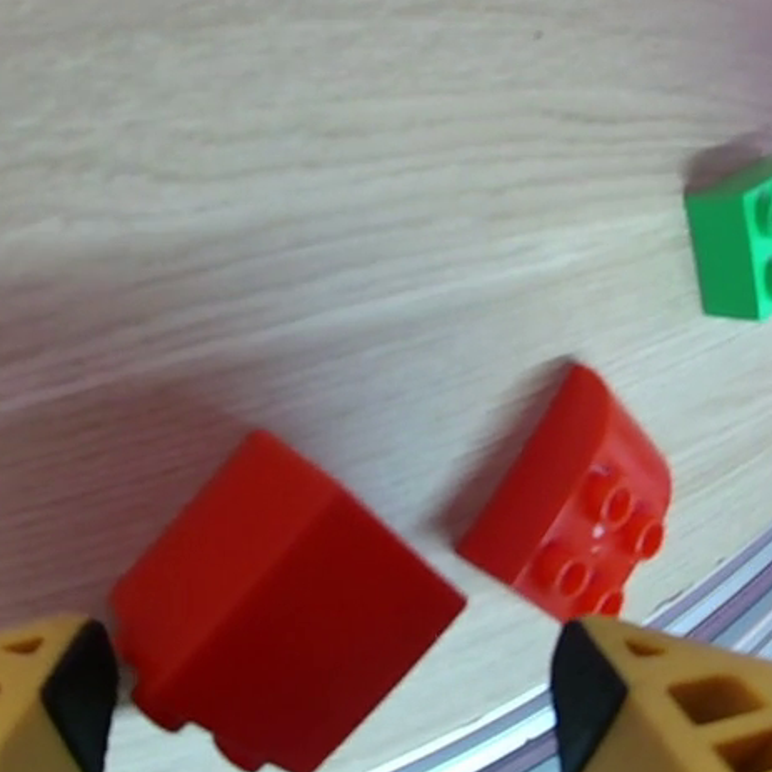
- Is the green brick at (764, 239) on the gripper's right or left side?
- Right.
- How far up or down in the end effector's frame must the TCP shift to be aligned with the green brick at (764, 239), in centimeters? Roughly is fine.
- Up 3 cm.
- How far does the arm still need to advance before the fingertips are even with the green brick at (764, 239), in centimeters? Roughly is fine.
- 8 cm.
